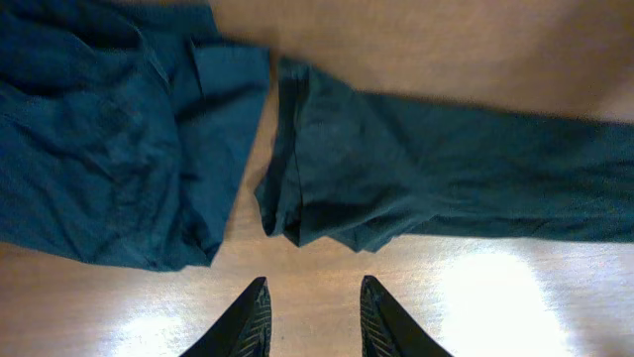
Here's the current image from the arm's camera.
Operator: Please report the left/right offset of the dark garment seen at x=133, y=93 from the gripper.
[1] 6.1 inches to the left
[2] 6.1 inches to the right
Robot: 1
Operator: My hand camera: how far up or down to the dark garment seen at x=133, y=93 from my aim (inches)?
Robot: 0.7 inches up
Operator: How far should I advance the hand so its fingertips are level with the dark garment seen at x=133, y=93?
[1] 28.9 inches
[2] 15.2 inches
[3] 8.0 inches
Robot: 3
